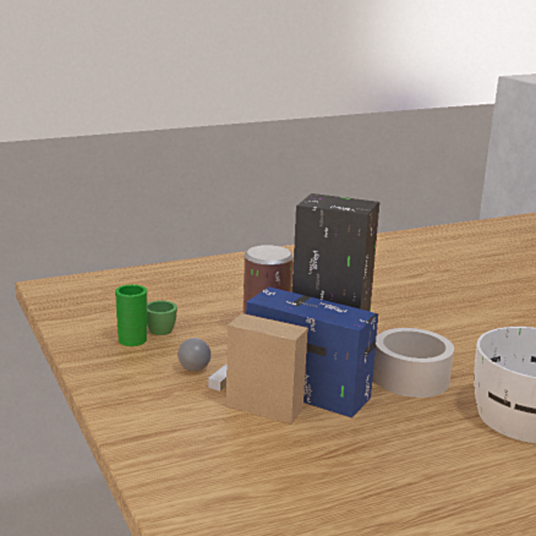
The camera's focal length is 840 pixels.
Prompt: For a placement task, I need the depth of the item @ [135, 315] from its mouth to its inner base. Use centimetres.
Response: 7.2 cm

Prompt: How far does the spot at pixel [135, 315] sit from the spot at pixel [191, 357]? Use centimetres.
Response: 11.5 cm

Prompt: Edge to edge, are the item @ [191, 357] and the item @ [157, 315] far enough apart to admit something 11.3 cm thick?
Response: no

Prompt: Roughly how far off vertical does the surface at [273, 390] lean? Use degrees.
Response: 0 degrees

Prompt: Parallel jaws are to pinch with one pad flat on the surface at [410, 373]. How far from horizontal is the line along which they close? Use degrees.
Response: 0 degrees

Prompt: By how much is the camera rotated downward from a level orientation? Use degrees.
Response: 21 degrees

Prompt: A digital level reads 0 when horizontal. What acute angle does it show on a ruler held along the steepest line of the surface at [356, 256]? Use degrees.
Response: 90 degrees

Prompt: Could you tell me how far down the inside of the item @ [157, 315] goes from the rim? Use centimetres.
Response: 3.4 cm

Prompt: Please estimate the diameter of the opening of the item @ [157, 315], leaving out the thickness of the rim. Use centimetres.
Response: 3.7 cm

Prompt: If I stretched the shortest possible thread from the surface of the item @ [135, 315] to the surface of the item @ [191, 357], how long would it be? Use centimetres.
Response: 7.8 cm

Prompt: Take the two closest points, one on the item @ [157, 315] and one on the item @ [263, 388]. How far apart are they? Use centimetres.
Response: 18.0 cm

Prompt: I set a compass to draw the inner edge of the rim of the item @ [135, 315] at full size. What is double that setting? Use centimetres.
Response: 3.4 cm

